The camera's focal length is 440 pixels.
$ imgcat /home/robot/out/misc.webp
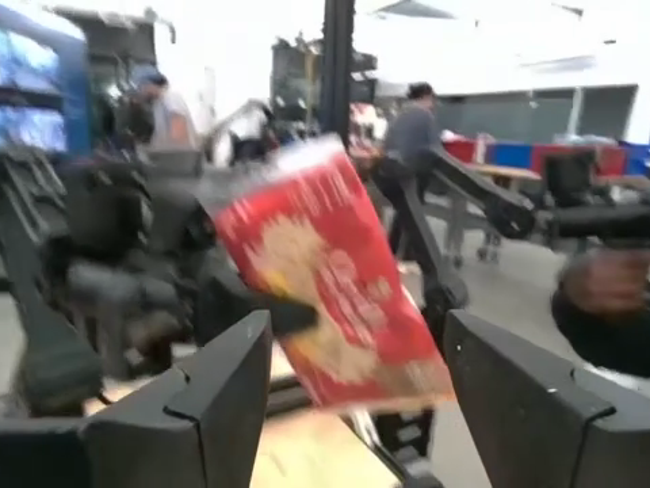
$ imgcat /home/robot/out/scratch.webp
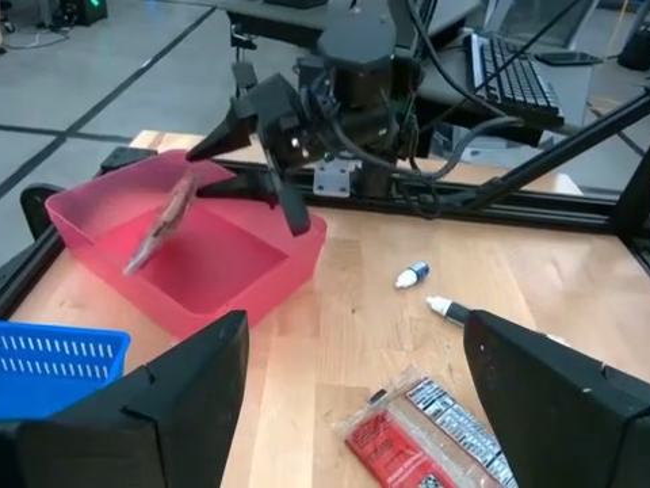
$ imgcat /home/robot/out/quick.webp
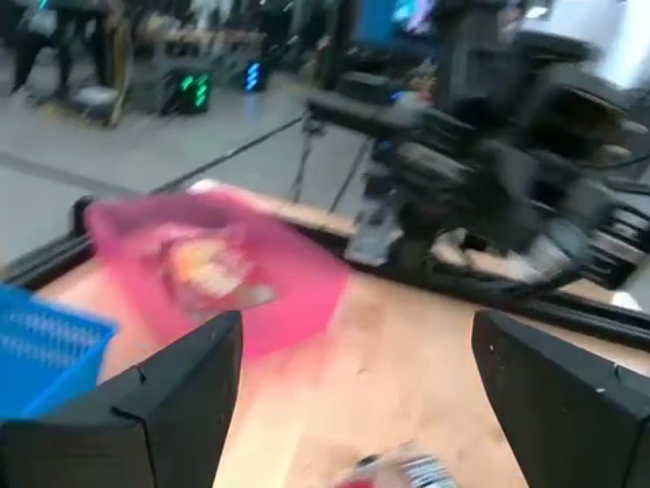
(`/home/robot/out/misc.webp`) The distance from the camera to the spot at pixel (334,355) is 1 ft.
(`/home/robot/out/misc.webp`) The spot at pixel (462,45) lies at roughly 17 ft from the camera.
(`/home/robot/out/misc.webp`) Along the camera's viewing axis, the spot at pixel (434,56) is 18 ft out.
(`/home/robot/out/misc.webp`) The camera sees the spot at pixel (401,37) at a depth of 18 ft.
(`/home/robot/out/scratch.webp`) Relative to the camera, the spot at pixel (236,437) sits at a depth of 1 ft.
